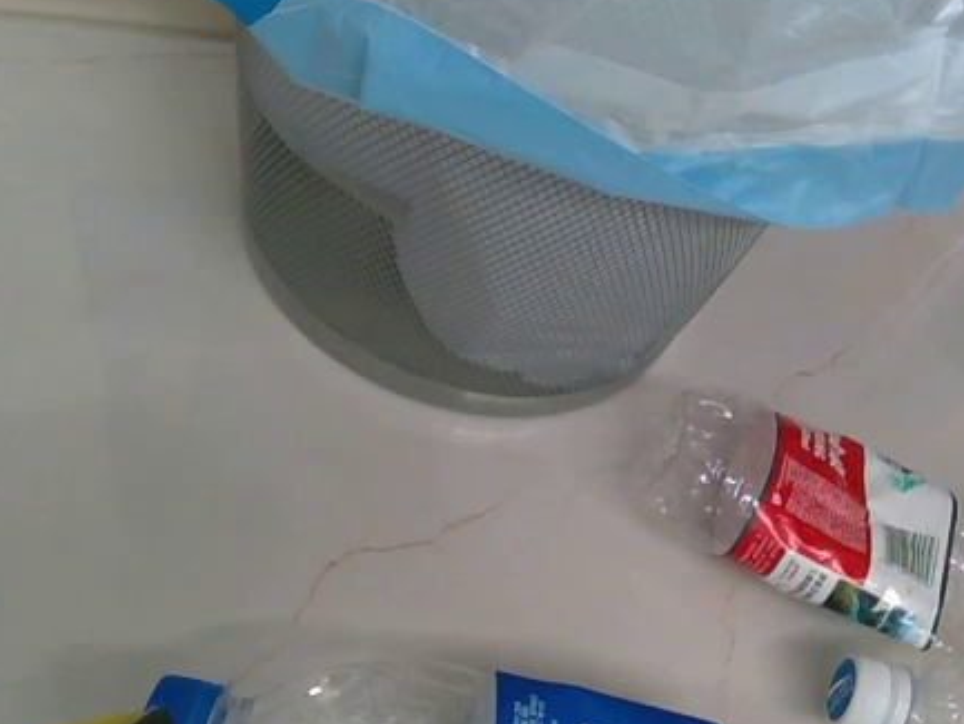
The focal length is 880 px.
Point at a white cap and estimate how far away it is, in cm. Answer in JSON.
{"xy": [871, 696], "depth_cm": 32.2}
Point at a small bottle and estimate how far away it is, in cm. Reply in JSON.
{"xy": [838, 524], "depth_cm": 34.9}
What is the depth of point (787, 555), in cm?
33.8
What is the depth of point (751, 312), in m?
0.468
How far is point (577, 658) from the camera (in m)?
0.326
